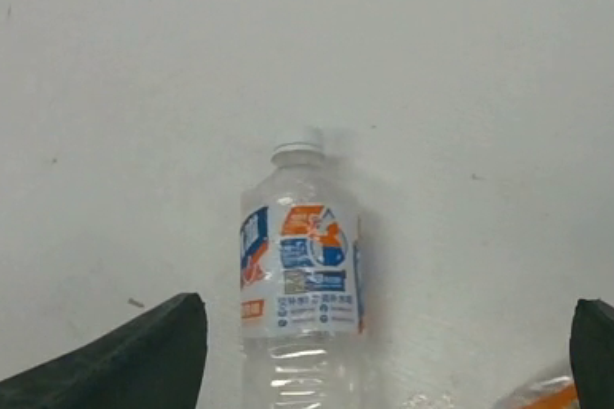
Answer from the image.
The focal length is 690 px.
Judging by the image, which way, down or up, should the white cap at pixel [304, 137] go to reach the label? -> down
Does the width of the label exceed 4 cm? -> yes
